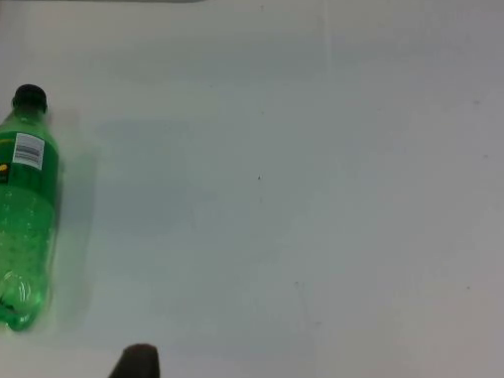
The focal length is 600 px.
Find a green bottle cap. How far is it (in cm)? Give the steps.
Location: (31, 95)
Edges: (15, 94), (45, 99)
Span in pixels = sqrt((45 - 15)**2 + (99 - 94)**2) = 30 px
Actual span ~ 2.8 cm
Depth = focal length * actual span / span in pixels = 600 * 2.8 / 30 = 56.0 cm
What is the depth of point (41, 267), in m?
0.44
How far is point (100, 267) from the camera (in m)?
0.48
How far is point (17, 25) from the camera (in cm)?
70.2
